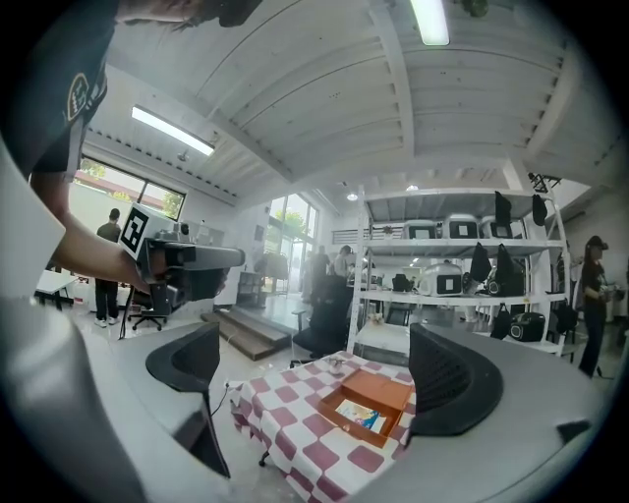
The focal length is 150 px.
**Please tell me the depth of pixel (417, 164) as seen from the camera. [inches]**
Approx. 60.7 in

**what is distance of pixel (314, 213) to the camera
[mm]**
Approx. 6099 mm

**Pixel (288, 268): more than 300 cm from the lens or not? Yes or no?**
Yes

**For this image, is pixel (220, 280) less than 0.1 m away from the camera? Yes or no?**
No

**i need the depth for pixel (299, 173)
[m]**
Approx. 2.443 m

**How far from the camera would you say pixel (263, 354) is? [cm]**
Approx. 164.0 cm

